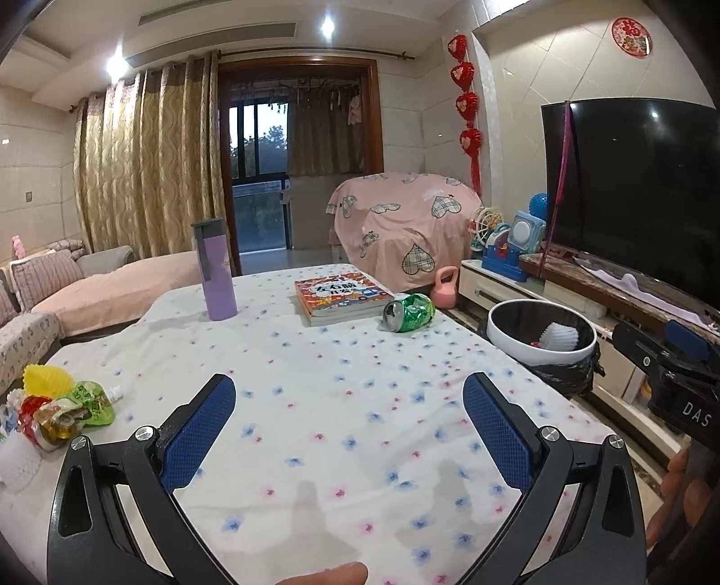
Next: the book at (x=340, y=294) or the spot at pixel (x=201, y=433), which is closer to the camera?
It's the spot at pixel (x=201, y=433).

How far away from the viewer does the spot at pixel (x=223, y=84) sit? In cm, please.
It's about 179.7cm away.

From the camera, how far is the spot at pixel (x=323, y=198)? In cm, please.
Roughly 359.3cm from the viewpoint.

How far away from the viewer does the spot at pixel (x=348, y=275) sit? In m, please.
Approximately 0.649m.

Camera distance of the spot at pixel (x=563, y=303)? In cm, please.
About 89.2cm.

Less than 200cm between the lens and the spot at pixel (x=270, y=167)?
No

